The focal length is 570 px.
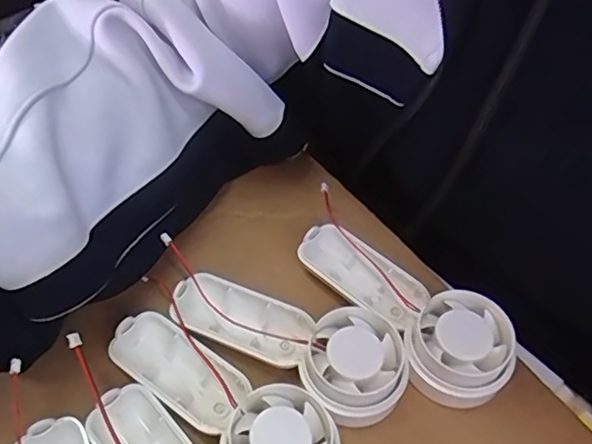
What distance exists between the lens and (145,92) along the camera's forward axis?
0.272 m

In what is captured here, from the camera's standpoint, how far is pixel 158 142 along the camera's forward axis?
0.274 meters

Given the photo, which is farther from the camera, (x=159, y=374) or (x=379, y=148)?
(x=379, y=148)

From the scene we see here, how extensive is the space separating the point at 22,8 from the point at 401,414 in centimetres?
27.1

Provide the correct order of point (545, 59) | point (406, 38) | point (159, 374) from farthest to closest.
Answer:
point (159, 374)
point (406, 38)
point (545, 59)

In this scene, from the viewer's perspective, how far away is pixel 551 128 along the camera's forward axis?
0.214 metres

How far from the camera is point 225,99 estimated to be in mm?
276

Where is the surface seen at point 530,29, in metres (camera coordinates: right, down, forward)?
(0.081, -0.067, 0.202)

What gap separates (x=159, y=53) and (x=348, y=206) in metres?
0.135

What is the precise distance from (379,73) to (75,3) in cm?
15.5

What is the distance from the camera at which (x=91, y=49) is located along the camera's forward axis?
0.270 meters

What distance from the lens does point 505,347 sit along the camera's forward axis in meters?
0.250

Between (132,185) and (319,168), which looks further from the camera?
(319,168)

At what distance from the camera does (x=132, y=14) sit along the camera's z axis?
0.875 ft

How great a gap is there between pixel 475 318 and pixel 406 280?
37 millimetres

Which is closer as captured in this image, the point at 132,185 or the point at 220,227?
the point at 132,185

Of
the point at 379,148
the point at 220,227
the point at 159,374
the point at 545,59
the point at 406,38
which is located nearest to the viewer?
the point at 545,59

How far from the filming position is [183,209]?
0.298 m

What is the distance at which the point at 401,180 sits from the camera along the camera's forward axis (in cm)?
28.6

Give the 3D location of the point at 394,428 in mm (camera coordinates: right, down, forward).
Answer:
(43, 90, 250)

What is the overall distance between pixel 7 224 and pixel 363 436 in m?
0.168

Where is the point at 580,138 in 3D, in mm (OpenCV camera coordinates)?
(102, -30, 208)
